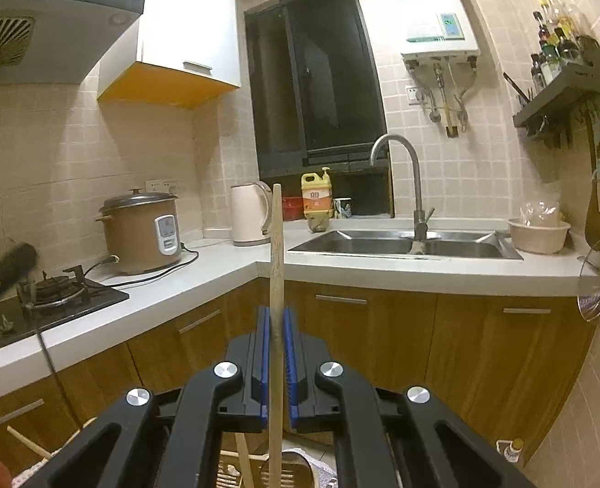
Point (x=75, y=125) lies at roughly 754 mm from the camera.
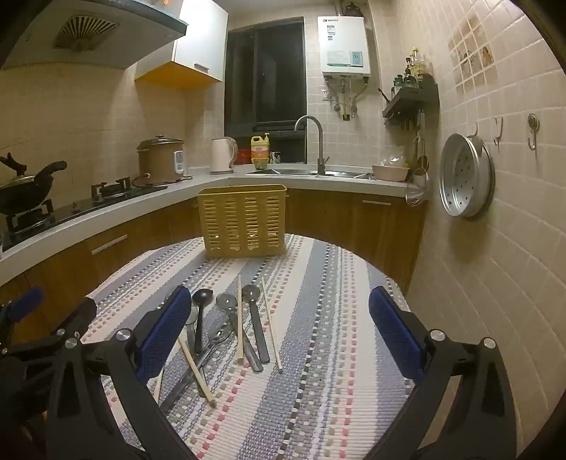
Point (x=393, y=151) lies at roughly 1095 mm from the camera.
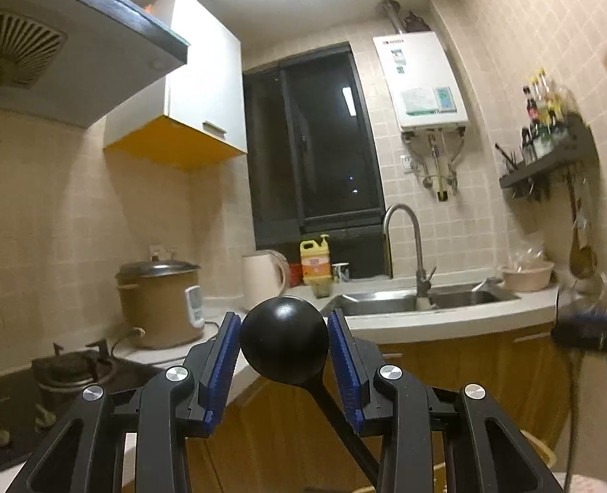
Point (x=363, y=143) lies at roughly 1408 mm from the camera.
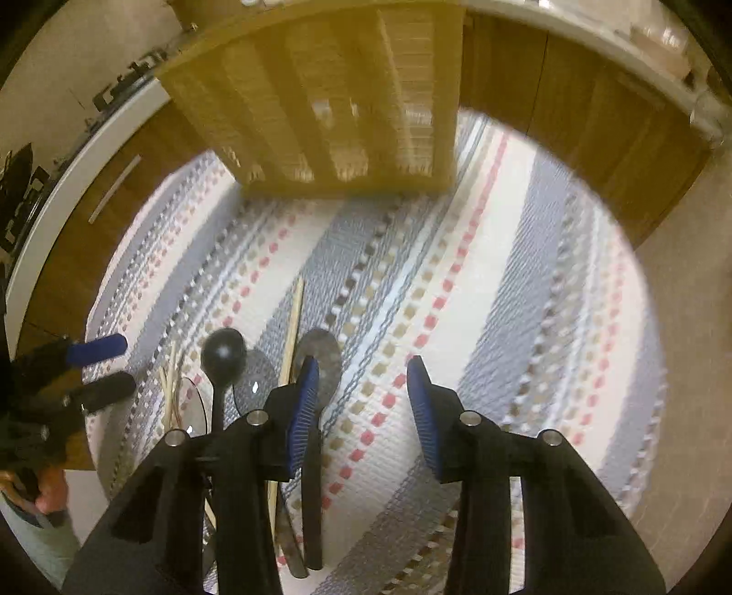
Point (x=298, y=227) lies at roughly 210 mm from the camera.
